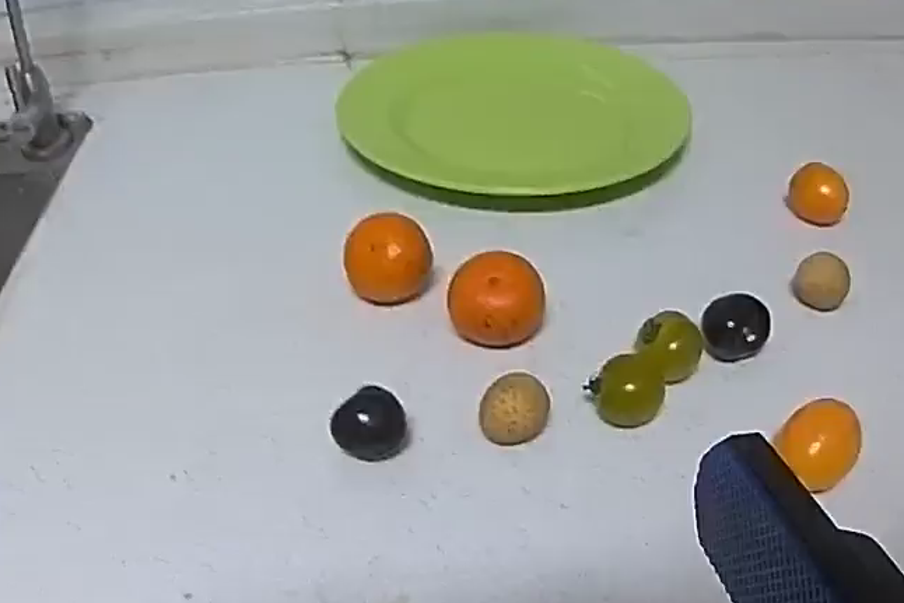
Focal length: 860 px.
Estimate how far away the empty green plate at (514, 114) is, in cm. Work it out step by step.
True size ≈ 21.5 cm
Edges: (335, 122), (691, 122)
Apparent size = 691 − 335 = 356 px
Distance = focal length × true size ÷ apparent size = 860 × 21.5 ÷ 356 = 51.9 cm
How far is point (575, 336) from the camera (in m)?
0.361
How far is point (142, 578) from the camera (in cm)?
27.1
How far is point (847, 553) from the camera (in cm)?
7.4
